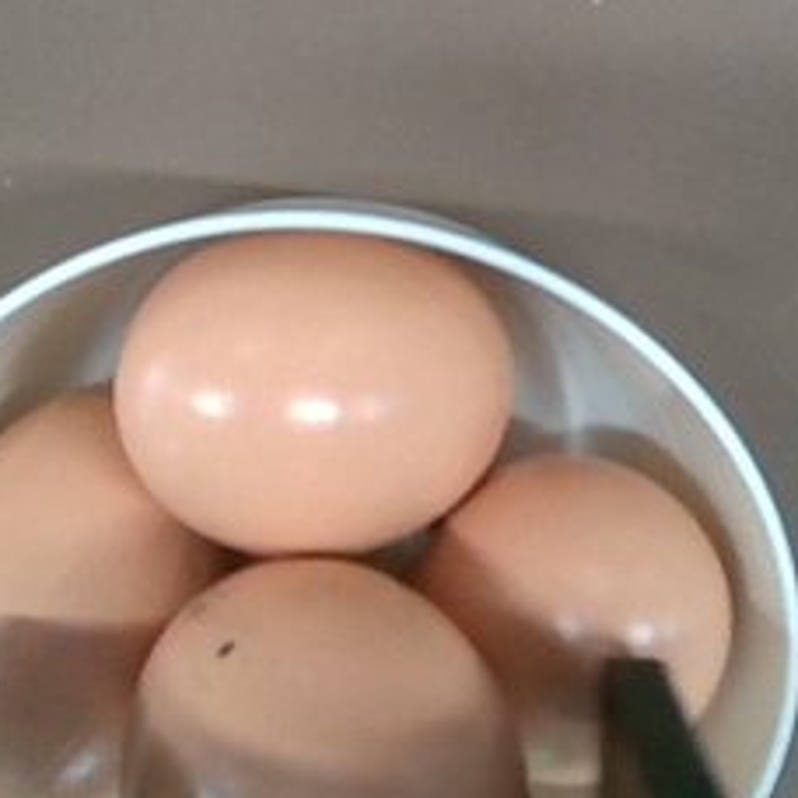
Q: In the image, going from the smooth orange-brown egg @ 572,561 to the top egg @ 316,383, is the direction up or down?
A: up
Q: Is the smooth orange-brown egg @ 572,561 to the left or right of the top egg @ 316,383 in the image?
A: right
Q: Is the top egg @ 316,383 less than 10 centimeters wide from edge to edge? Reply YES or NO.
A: YES
